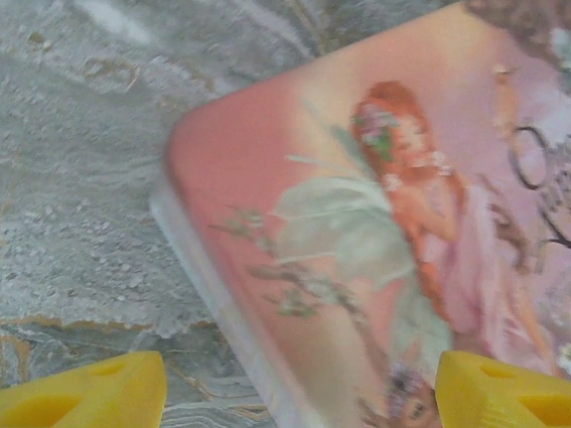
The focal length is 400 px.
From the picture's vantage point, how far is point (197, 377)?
0.179 metres

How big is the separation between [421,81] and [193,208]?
93 mm

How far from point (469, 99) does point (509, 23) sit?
1.78 inches

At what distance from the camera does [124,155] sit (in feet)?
0.584

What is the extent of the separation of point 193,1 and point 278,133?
0.126 meters

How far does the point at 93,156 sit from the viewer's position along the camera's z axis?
0.567 feet

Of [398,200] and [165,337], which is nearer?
[398,200]

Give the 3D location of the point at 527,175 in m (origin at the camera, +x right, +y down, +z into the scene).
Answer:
(0.100, -0.016, 0.160)

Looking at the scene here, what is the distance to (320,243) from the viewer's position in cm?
11.7

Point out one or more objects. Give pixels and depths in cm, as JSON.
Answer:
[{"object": "marble table", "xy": [58, 184], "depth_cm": 16.6}]

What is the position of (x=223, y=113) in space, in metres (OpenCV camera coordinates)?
(-0.017, -0.028, 0.110)

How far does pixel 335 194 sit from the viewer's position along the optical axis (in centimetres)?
12.1

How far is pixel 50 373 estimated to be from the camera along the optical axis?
0.515ft

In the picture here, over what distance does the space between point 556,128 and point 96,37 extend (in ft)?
0.683

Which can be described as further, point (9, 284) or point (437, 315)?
point (9, 284)

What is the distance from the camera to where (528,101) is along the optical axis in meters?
0.164

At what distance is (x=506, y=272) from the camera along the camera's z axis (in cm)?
14.9

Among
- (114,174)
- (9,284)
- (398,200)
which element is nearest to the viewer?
(398,200)
